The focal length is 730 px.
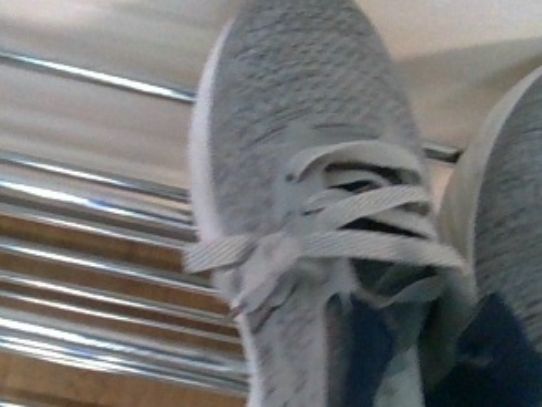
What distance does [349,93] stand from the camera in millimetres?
254

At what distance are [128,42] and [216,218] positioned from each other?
4.59 inches

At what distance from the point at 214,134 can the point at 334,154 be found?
0.04 m

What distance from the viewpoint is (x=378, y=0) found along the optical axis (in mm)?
292

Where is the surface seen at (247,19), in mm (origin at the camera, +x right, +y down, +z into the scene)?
(-9, -64, 262)

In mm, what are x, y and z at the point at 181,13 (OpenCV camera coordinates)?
(-37, -76, 300)

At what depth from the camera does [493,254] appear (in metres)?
0.27

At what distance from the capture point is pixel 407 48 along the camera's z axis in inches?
12.41

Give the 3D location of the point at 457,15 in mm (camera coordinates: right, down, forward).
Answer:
(71, -72, 298)

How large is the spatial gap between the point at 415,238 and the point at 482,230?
69 millimetres

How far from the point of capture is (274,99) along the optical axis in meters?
0.25

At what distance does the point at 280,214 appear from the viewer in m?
0.23

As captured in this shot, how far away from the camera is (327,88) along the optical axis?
0.827 ft

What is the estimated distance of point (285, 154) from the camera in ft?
0.78

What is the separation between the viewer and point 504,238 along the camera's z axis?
269 mm

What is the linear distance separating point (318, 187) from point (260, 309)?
4.2 centimetres

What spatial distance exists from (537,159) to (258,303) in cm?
12.3

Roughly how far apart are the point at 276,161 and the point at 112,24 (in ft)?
0.39
